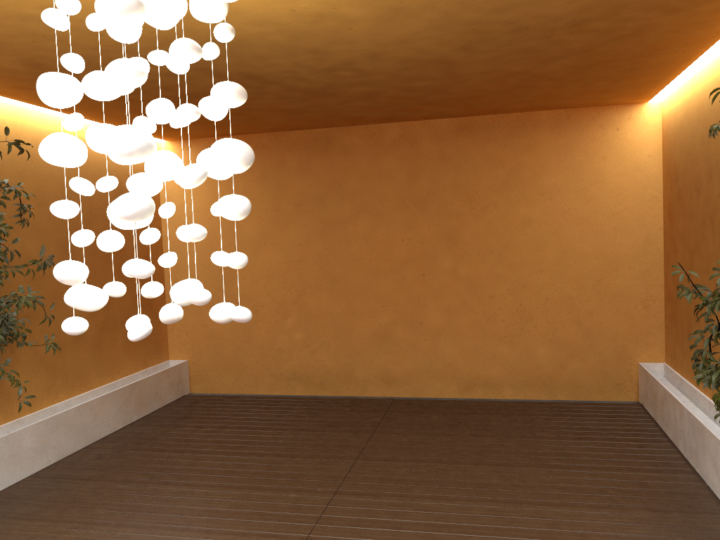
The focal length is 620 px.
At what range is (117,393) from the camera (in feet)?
19.9

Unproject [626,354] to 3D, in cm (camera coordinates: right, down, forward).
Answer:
(271, 86, 635)

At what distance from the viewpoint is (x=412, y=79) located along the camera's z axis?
16.1 ft

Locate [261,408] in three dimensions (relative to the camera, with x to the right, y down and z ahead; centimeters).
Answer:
(-105, 147, 662)

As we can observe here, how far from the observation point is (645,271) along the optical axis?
6257mm

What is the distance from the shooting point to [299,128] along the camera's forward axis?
6837 millimetres

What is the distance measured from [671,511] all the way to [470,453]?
5.12 feet

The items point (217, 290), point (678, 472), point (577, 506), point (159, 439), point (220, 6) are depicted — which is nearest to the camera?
point (220, 6)

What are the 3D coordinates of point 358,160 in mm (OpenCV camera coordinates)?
(-12, -1198, 6834)

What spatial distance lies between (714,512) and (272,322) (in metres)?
4.70

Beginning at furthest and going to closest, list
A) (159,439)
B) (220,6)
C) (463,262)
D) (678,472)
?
(463,262), (159,439), (678,472), (220,6)

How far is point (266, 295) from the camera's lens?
7.16 metres

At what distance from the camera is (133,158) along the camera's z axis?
6.07ft

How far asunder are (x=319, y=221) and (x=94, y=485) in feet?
11.5

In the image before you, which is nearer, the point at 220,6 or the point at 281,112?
the point at 220,6

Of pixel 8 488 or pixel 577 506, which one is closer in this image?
pixel 577 506

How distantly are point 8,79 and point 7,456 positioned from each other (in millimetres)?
2780

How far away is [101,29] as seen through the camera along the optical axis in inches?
90.7

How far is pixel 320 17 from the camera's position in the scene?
11.2ft

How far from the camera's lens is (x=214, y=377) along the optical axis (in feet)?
24.2

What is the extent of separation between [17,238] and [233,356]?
3.07 meters

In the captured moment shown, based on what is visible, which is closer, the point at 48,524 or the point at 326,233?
the point at 48,524

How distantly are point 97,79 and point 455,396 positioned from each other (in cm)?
534
